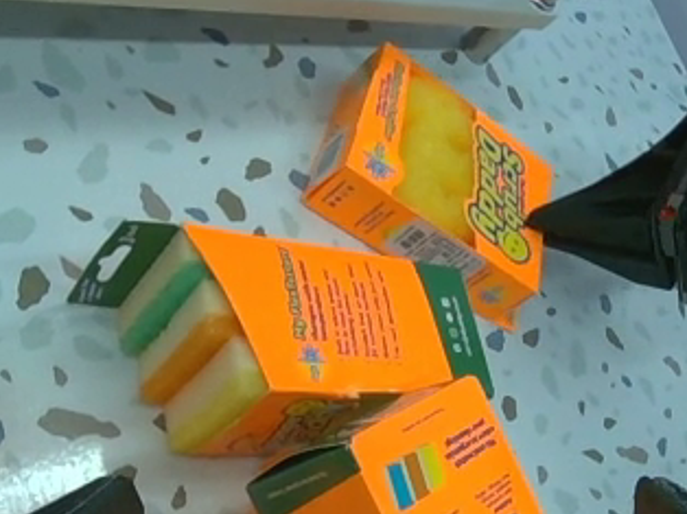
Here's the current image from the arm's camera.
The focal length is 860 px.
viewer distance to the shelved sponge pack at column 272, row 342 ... 31 cm.
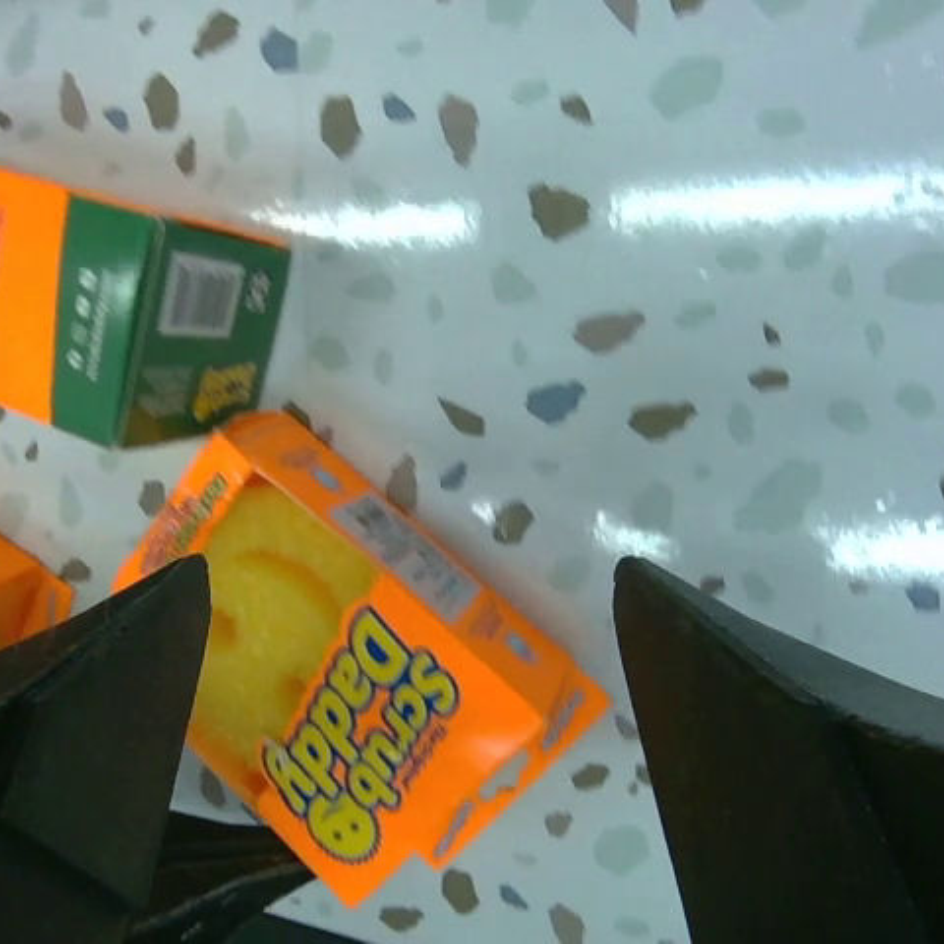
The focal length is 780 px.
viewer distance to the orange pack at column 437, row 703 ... 23 cm.
